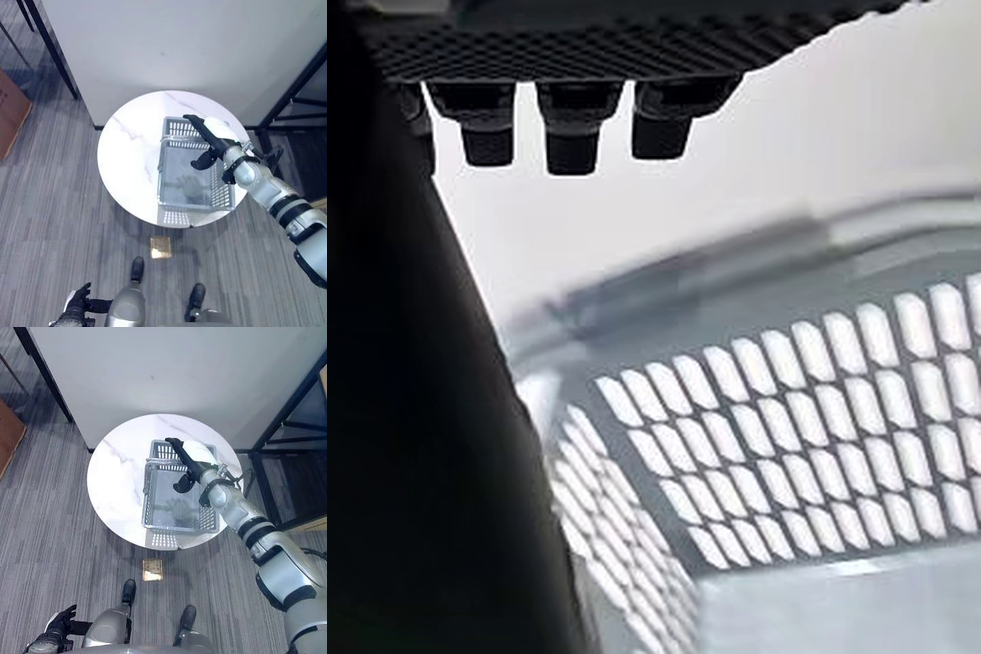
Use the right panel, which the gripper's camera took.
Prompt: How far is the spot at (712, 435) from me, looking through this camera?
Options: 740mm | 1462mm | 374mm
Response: 374mm

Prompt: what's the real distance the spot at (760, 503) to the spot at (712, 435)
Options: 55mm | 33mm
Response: 55mm

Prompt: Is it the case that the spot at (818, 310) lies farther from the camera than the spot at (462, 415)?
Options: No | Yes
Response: Yes

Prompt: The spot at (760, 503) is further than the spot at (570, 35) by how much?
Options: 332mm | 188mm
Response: 332mm

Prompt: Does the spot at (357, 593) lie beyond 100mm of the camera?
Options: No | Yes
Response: No

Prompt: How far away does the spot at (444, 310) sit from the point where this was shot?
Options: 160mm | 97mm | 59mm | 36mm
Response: 59mm

